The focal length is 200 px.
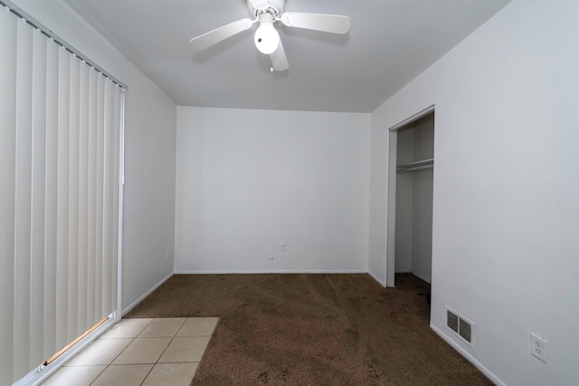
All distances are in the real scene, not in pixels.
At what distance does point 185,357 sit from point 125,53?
275 centimetres

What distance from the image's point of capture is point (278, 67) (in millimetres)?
1691

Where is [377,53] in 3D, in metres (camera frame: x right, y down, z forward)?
(0.80, -1.27, 1.86)

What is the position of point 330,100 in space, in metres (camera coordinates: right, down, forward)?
(0.57, -1.29, 2.86)

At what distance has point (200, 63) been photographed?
81.5 inches

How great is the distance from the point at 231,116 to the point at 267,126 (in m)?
0.58

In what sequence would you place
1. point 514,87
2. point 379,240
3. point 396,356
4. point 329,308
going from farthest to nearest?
point 379,240 > point 329,308 > point 396,356 > point 514,87

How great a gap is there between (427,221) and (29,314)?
4.15m

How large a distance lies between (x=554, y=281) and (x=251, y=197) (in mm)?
2985

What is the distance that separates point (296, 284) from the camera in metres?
2.87

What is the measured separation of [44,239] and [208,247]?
6.54 feet

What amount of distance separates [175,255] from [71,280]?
1.70m

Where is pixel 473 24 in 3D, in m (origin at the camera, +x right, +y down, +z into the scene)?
(1.36, -1.25, 1.52)

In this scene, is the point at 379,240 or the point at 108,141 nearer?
the point at 108,141

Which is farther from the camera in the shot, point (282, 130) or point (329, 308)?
point (282, 130)

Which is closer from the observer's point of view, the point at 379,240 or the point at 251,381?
the point at 251,381

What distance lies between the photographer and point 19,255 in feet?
3.92

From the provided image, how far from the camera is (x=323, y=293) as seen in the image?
8.66ft

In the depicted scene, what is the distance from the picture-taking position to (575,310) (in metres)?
1.04

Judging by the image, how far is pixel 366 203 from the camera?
11.1 feet

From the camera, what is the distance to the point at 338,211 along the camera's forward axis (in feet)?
10.9

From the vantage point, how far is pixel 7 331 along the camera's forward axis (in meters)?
1.14

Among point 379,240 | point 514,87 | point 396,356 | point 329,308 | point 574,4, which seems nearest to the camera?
point 574,4
